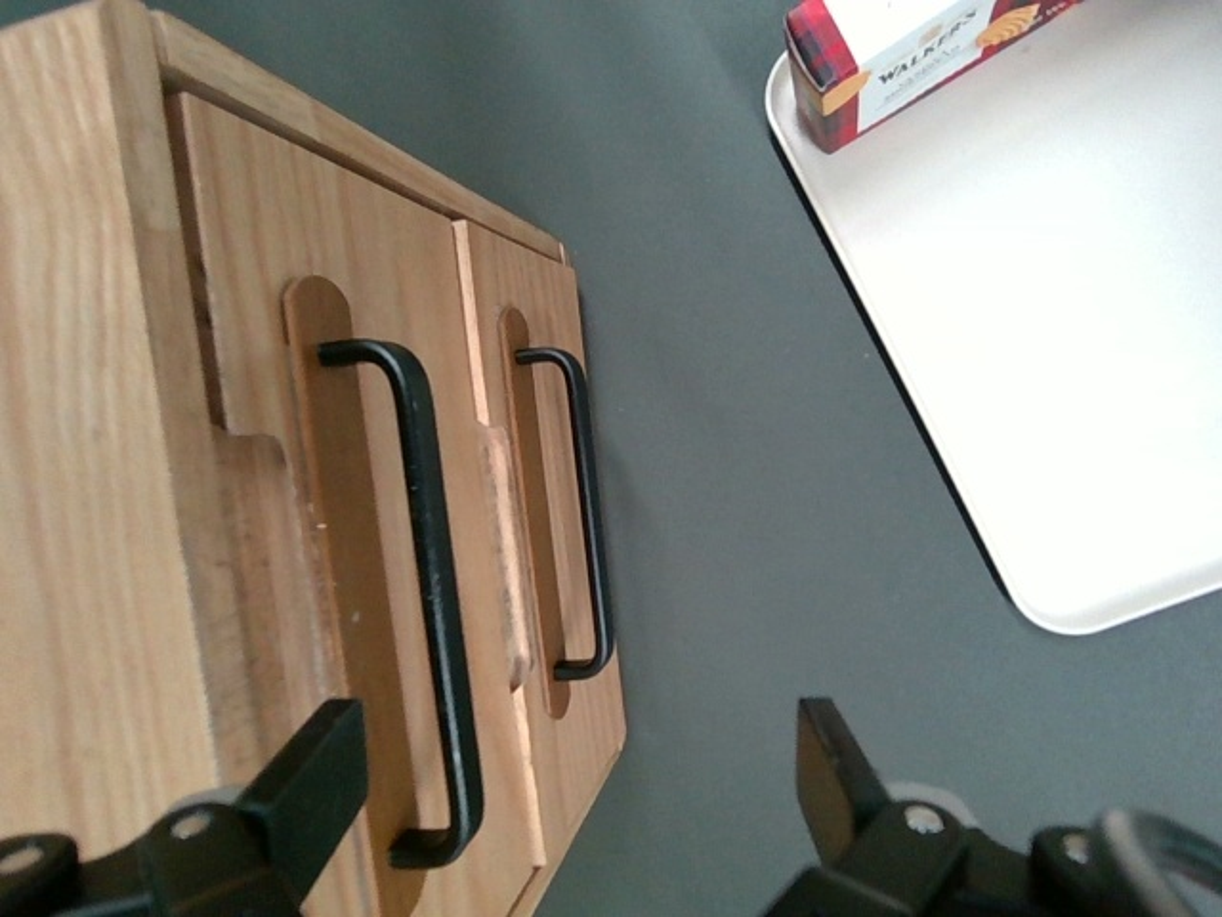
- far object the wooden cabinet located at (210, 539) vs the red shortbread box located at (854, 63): the red shortbread box
